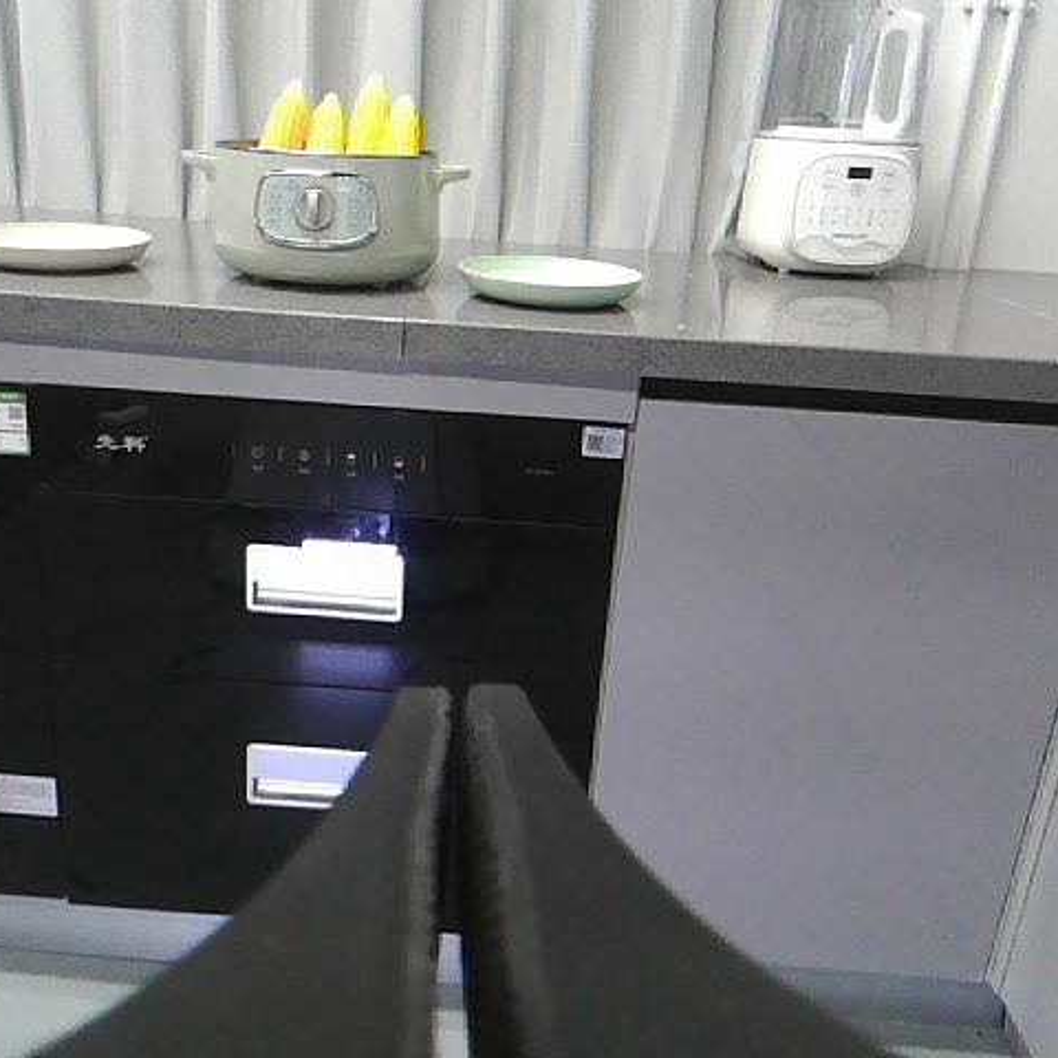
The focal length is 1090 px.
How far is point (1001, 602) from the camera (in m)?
1.08
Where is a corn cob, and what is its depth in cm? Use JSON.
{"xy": [327, 120], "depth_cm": 123.8}
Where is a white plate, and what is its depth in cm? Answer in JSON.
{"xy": [574, 287], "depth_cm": 107.4}
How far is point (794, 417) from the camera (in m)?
1.03
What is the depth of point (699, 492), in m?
1.06
